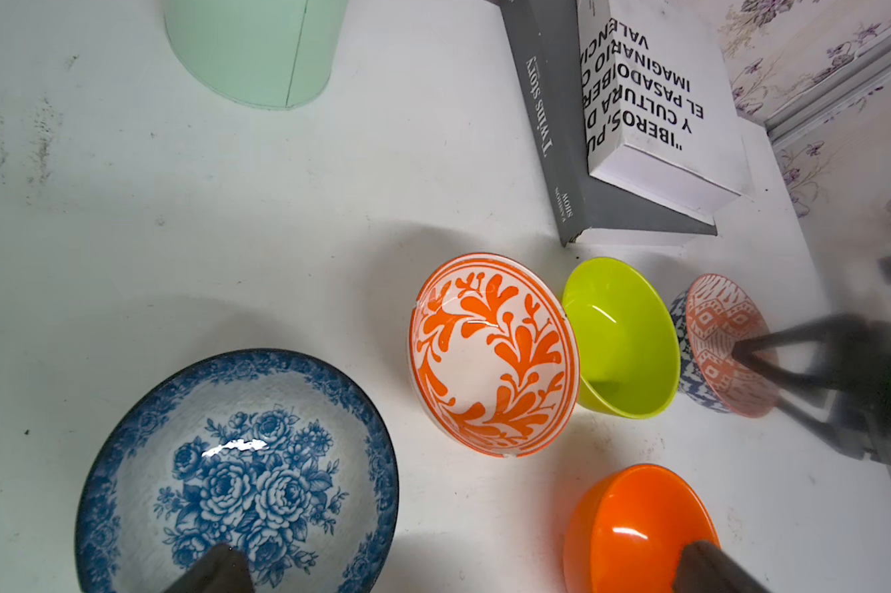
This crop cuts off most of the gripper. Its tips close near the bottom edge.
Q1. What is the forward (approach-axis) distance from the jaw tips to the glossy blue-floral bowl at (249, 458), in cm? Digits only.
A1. 10.9

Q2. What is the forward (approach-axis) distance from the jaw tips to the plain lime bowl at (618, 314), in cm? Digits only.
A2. 26.3

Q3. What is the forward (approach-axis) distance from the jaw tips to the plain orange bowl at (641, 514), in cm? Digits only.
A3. 15.2

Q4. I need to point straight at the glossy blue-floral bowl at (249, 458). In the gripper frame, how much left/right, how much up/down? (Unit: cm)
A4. 11.0 left / 7.8 down

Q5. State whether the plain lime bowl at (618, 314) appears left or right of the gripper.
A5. right

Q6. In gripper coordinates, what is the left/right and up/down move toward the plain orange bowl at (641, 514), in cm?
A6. 11.9 right / 16.7 down

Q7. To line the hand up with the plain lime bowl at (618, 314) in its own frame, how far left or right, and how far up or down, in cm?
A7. 12.4 right / 8.0 down

